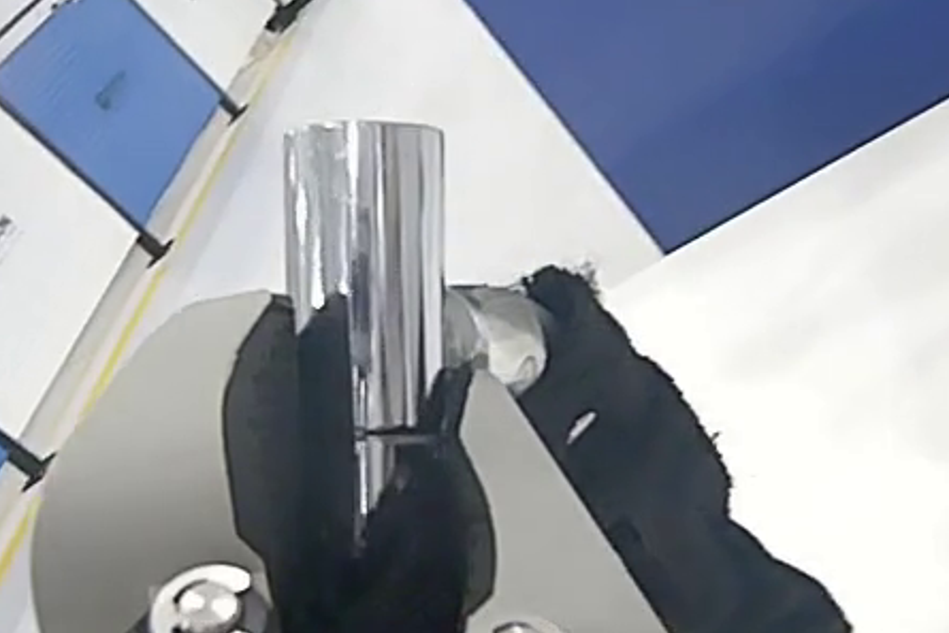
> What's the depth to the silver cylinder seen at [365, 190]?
roughly 12.2 cm
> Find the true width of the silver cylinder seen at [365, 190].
roughly 1.7 cm
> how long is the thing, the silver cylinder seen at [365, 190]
roughly 4.7 cm
